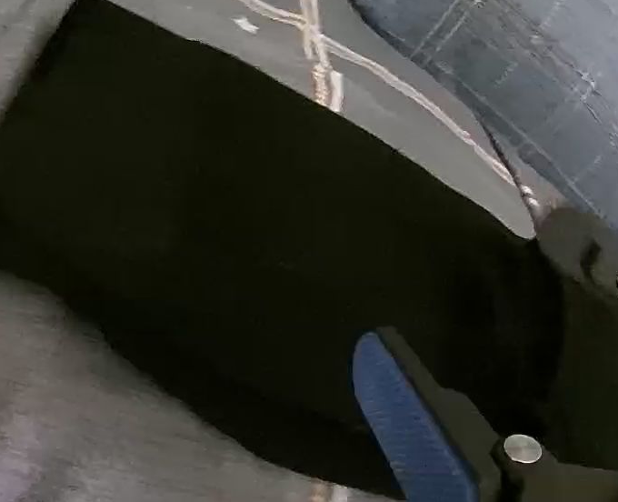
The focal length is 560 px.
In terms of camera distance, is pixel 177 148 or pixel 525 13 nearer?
pixel 177 148

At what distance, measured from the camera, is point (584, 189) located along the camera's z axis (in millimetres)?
577

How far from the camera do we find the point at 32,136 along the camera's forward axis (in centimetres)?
14.1

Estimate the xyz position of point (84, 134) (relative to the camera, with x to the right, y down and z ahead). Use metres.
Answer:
(-0.064, -0.033, 0.150)

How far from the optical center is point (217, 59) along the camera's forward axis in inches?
7.77

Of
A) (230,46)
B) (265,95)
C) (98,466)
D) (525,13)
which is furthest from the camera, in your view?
(525,13)

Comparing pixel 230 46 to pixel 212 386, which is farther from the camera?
pixel 230 46

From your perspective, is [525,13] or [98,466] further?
[525,13]

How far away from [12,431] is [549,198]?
528mm

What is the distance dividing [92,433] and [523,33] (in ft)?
1.549

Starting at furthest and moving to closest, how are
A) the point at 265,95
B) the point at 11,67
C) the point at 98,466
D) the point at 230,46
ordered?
the point at 230,46
the point at 265,95
the point at 11,67
the point at 98,466

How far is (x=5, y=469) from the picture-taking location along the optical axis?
123 mm

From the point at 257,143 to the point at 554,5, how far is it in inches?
15.69

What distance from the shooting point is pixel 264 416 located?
0.569ft

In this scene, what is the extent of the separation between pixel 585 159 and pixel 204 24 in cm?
45.4

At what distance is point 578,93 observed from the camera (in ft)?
1.638

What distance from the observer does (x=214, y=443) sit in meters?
0.170

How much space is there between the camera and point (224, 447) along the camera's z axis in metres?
0.172

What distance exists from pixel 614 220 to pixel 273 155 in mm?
566

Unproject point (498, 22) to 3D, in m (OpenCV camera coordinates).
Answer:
(0.178, -0.189, 0.450)

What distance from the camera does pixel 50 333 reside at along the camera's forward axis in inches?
5.75

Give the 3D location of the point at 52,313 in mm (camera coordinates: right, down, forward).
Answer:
(-72, 19, 148)

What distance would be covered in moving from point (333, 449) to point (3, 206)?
131mm
